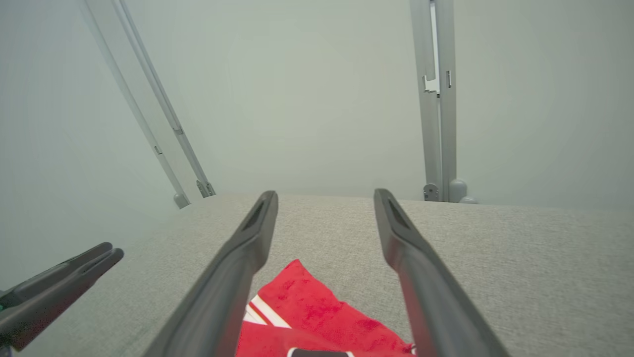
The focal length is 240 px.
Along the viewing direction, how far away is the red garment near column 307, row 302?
21.3 cm

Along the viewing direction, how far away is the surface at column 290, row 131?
78.1 cm

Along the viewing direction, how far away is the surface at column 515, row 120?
48.7 cm

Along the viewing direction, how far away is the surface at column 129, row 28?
87.3 cm

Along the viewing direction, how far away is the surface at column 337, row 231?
33.1 cm

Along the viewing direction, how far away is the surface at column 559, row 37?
39.8 cm

